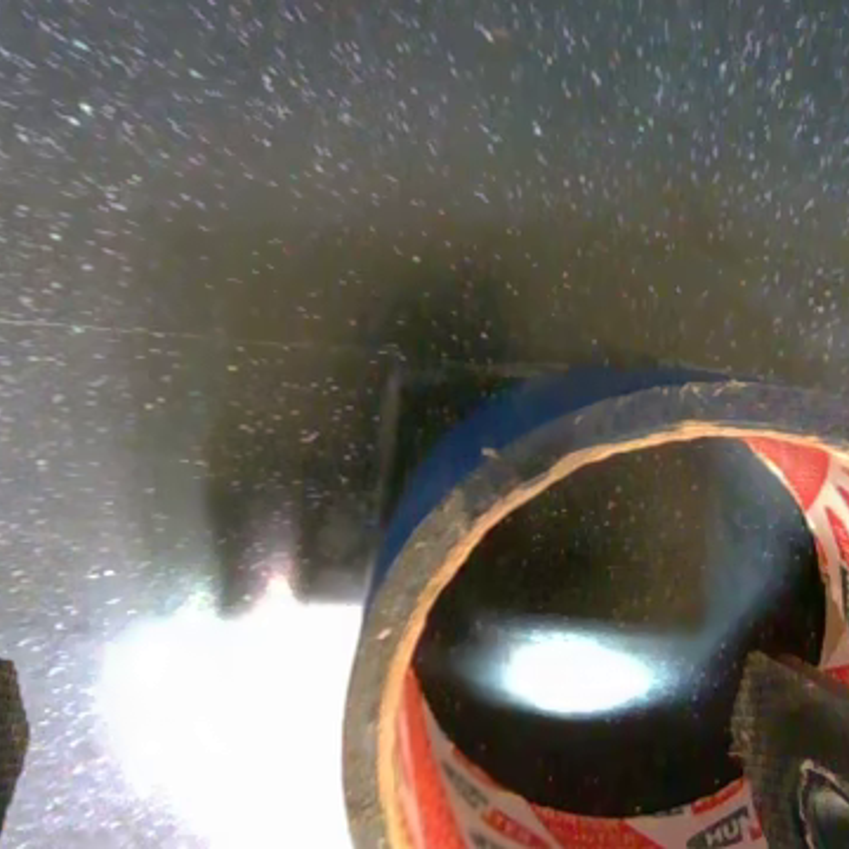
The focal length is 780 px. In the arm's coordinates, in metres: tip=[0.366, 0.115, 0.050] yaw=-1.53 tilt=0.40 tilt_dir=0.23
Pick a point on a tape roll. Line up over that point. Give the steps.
Tape roll: pixel (453, 543)
Going straight down, the gripper lands at: (382, 669)
Gap right in the picture ≈ 0.009 m
Gap up in the picture ≈ 0.019 m
Picture right, in the arm's axes = (cos(yaw), sin(yaw)) = (cos(-1.53), sin(-1.53)) = (0.041, -0.999)
Picture up, in the arm's axes = (-sin(yaw), cos(yaw)) = (0.999, 0.041)
Move = gap right × picture right + gap up × picture up = 0.009 × (0.041, -0.999) + 0.019 × (0.999, 0.041) = (0.019, -0.008) m
Goal = tip + move = (0.366, 0.115) + (0.019, -0.008) = (0.385, 0.107) m
Distance to move = √(0.019² + (-0.008)²) = 0.021 m
Lined up before the move (within 0.02 m)? 0.021 ≥ 0.02, so no
